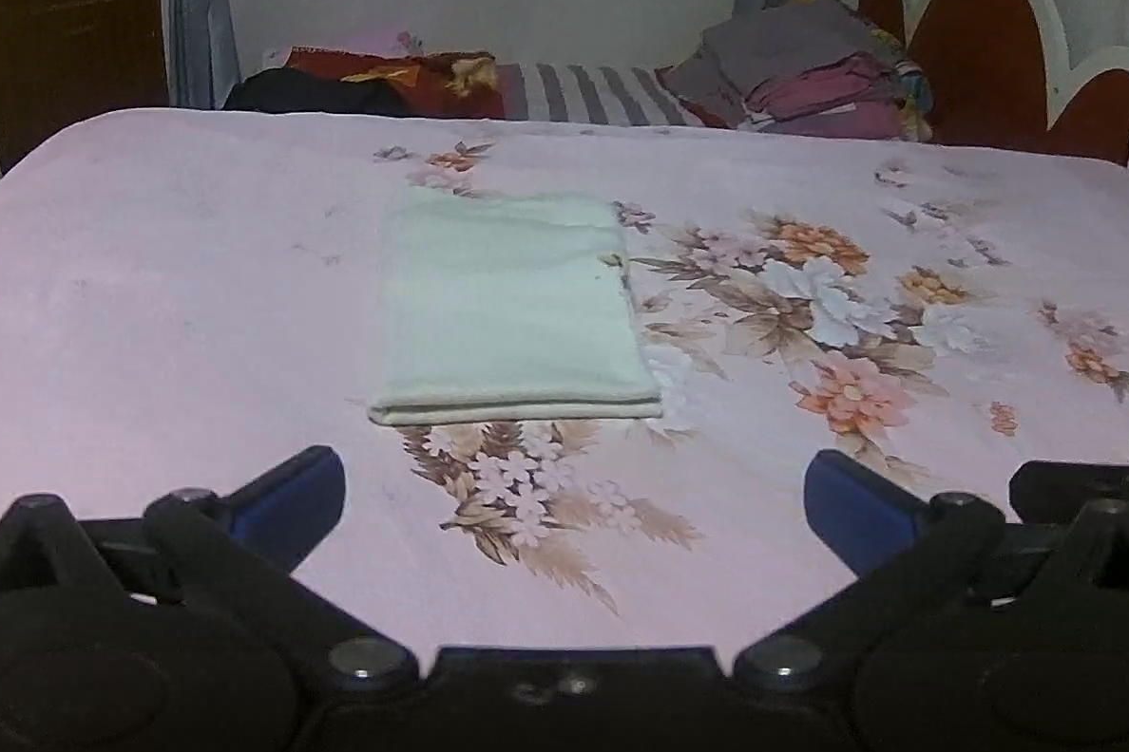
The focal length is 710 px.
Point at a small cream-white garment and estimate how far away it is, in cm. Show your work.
Position in the image: (507, 308)
Edges: (383, 306), (630, 306)
Size in the image = 630 - 383 = 247 px
Physical size ≈ 16.8 cm
Depth = focal length × physical size / size in the image = 710 × 16.8 / 247 = 48.3 cm
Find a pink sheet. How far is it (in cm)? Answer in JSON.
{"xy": [148, 312], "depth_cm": 45.8}
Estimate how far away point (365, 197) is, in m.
0.649
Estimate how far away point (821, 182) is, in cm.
79.6
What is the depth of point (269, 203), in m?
0.623
